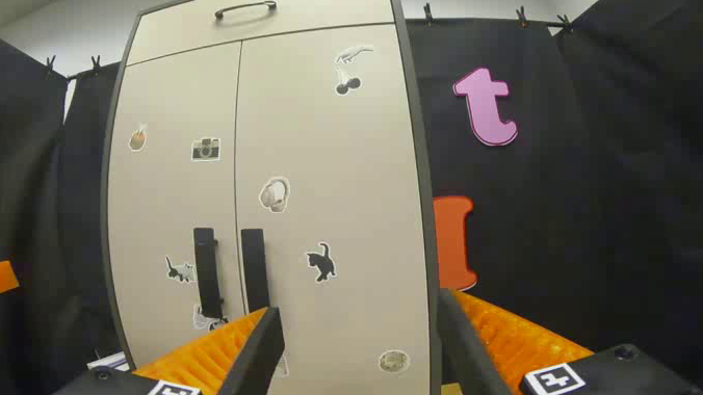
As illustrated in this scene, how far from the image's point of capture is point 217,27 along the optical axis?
50.1 cm

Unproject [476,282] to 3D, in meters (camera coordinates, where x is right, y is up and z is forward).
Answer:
(0.365, -0.290, 0.908)

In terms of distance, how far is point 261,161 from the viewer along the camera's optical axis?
463 mm

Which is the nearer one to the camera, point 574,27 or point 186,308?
point 186,308

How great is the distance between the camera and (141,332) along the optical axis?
17.74 inches

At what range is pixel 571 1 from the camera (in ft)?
4.162

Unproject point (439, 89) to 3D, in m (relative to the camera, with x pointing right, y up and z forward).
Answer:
(0.282, 0.383, 0.982)

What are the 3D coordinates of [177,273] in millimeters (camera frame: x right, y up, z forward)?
(-267, -141, 454)

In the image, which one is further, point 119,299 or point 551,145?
point 551,145

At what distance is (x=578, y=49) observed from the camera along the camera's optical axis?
0.893m

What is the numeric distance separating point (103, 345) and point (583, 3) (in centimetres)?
286.8

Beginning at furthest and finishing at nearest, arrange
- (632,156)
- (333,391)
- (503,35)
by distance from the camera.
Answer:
1. (503,35)
2. (632,156)
3. (333,391)

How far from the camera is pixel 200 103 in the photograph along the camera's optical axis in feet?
1.578

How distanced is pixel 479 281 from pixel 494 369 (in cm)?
91.5

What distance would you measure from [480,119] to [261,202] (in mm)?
784

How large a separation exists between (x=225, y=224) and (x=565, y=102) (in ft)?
3.611

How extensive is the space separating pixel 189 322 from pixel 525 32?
4.591 feet

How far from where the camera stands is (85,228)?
88.9cm

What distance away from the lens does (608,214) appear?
2.731ft

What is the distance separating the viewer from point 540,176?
36.06 inches

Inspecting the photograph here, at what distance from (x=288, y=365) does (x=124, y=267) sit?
0.322 meters

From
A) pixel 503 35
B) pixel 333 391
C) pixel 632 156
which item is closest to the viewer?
pixel 333 391

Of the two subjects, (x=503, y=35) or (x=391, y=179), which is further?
(x=503, y=35)
